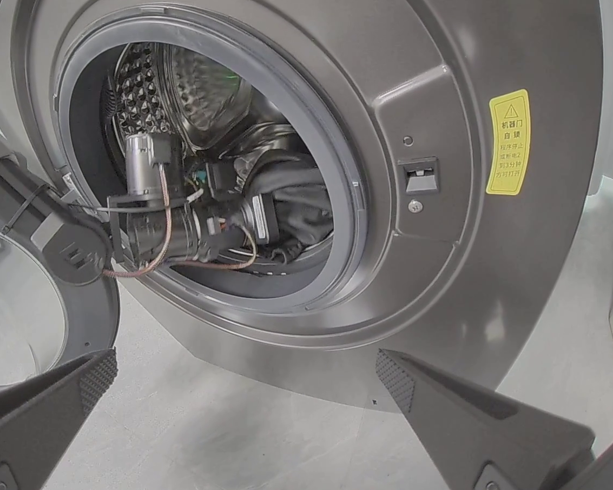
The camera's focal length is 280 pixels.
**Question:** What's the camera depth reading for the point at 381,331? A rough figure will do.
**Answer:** About 28 cm.

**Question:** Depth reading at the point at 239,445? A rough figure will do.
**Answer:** About 48 cm.

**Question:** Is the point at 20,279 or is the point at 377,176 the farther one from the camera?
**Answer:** The point at 20,279.

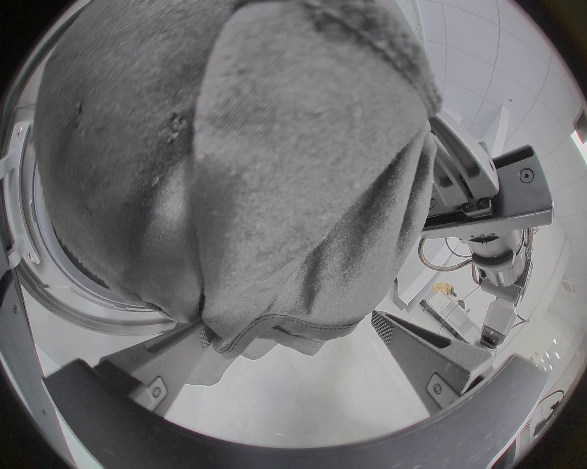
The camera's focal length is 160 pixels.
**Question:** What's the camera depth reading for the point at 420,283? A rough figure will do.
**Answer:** About 133 cm.

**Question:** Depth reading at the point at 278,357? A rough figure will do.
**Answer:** About 49 cm.

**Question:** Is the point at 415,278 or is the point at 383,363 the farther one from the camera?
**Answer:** The point at 415,278.

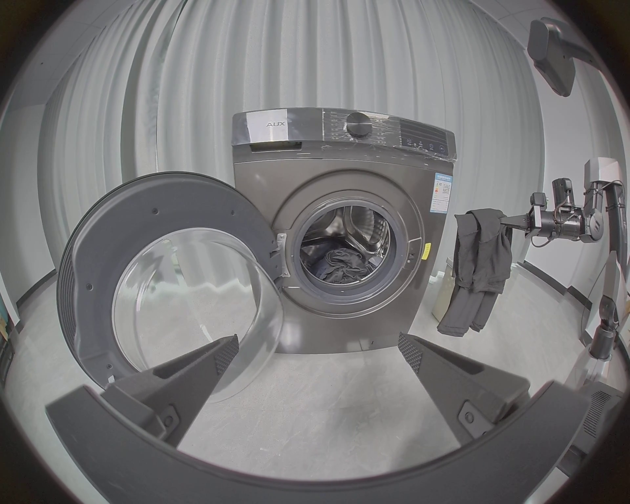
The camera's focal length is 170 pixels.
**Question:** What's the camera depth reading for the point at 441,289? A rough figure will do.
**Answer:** About 76 cm.

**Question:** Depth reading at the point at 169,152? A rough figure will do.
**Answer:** About 69 cm.

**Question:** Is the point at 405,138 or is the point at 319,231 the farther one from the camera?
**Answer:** The point at 319,231.

